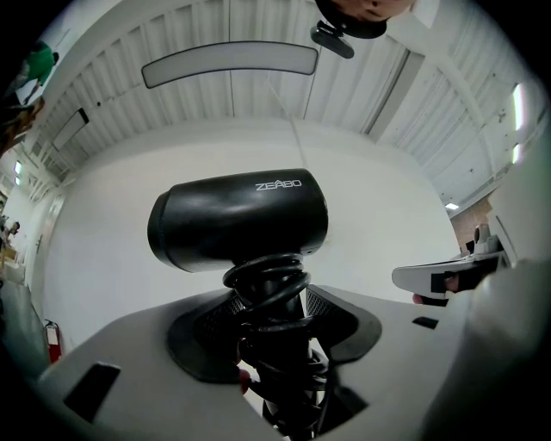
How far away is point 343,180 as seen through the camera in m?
0.750

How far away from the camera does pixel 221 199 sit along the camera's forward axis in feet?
0.287

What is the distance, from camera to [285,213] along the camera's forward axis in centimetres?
9.0

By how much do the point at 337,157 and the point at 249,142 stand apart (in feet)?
2.142

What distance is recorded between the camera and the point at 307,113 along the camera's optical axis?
1033mm

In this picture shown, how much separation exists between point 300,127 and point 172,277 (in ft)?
4.474

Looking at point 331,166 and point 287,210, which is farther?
point 331,166

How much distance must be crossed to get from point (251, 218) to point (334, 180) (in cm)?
79.4

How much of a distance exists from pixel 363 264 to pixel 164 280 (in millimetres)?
891

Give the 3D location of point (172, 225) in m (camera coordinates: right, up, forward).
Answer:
(-0.074, -0.003, 0.079)

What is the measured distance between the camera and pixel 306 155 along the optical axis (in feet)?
2.667

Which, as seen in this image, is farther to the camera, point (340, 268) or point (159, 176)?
point (159, 176)

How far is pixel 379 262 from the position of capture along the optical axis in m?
0.546

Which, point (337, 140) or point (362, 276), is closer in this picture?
point (362, 276)

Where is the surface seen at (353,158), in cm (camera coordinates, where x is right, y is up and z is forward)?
(61.3, 49.4, 87.9)

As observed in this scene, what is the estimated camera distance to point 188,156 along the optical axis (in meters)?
0.727

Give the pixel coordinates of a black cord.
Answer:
[267, 281]

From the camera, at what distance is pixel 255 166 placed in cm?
71.8
